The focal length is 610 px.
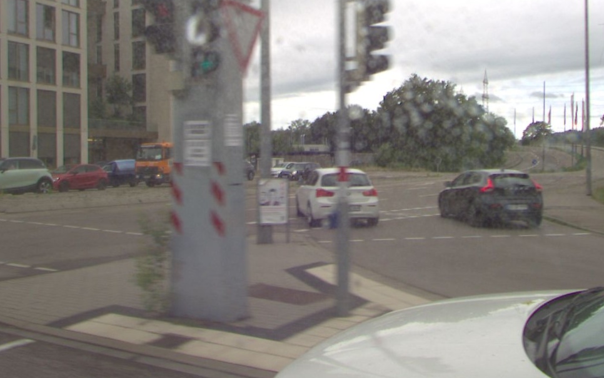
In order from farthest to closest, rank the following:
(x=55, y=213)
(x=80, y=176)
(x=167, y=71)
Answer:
(x=167, y=71) → (x=80, y=176) → (x=55, y=213)

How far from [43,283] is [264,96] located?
5715mm

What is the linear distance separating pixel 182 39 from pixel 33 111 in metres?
50.2

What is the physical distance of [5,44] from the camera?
160 ft

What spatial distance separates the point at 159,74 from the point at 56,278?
6185 cm

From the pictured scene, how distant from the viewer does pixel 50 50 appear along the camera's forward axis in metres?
52.7

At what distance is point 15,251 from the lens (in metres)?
10.9

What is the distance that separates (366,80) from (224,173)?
1.63 meters

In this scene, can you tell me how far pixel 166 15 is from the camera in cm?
574

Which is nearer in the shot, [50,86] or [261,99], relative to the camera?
[261,99]

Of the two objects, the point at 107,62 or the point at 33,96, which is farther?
the point at 107,62

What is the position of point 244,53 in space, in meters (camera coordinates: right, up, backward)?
(-0.57, 1.30, -6.09)

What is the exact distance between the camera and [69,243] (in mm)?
11990

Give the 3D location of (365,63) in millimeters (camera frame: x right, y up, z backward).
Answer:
(608, 1162, -5878)

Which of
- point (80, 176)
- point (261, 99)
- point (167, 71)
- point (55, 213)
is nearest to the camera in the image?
point (261, 99)

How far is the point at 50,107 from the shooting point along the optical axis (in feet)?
174

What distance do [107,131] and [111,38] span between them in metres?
15.1

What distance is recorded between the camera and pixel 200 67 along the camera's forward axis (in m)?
5.59

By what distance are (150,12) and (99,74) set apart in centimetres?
6880

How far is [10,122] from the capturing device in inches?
1945

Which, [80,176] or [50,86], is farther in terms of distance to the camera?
[50,86]

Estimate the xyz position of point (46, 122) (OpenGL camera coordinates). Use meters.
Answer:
(-21.97, 5.54, -52.66)

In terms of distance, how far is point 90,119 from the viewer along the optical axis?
60.4 m
